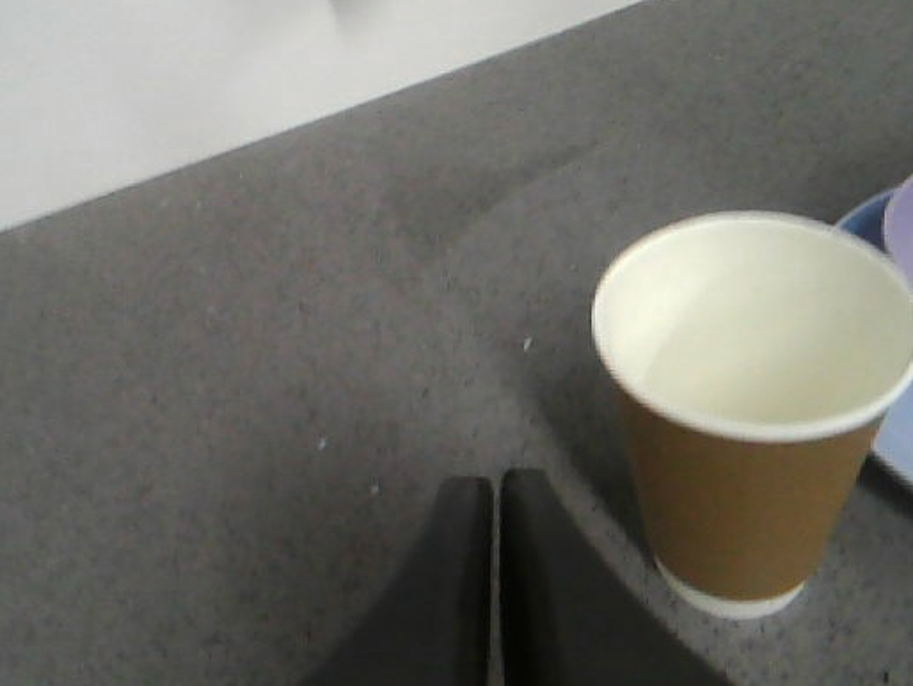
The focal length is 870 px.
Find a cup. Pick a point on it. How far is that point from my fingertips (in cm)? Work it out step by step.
Where the fingertips would meet: at (499, 523), depth ≈ 12.0 cm
Cup: at (750, 404), depth ≈ 29.4 cm
Ahead = object depth - fingertip depth = 29.4 - 12.0 = 17.4 cm
Right of the fingertips ≈ 8.4 cm
Down from the fingertips ≈ 0.3 cm
Straight-line distance = sqrt(ahead^2 + right^2 + down^2) = sqrt(17.4^2 + 8.4^2 + 0.3^2) = 19.3 cm
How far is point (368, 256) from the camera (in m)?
0.473
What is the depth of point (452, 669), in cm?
7.2
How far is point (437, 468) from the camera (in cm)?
36.8
